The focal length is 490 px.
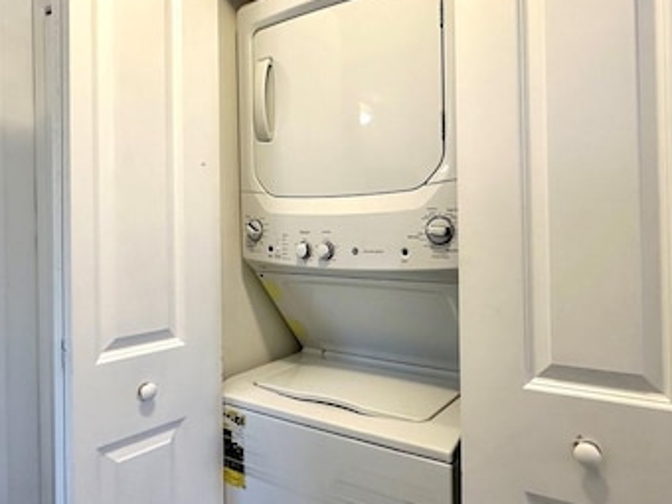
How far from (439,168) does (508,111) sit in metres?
0.32

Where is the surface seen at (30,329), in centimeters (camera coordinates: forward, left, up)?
(197, 120, -30)

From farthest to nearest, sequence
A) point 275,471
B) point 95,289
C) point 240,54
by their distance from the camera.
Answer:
point 240,54
point 275,471
point 95,289

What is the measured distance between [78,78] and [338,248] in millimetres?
738

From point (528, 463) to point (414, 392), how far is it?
480 millimetres

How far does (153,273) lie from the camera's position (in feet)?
4.05

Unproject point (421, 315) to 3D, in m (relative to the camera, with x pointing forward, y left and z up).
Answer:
(1.38, -0.24, -0.17)

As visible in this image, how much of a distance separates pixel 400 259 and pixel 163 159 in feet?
2.15

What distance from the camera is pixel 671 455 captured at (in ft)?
2.59

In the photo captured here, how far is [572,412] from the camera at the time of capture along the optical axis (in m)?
0.86

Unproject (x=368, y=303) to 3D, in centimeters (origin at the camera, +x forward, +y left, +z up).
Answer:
(145, -10, -14)

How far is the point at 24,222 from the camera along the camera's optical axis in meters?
1.95

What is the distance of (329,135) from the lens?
54.1 inches

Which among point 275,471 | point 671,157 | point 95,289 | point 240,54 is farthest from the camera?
point 240,54

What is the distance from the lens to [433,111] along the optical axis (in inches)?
47.3

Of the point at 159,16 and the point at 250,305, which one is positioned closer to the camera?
the point at 159,16

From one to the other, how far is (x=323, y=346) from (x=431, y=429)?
2.16 feet

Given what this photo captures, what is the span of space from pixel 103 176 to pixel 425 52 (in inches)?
32.5

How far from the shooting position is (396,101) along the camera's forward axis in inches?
49.5

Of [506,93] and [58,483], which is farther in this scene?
[58,483]

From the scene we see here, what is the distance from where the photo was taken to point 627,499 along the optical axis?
0.83m

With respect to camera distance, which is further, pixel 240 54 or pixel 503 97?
pixel 240 54

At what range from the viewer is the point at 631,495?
32.5 inches
